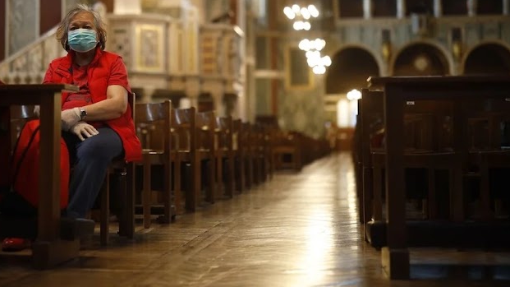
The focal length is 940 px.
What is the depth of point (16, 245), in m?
5.21
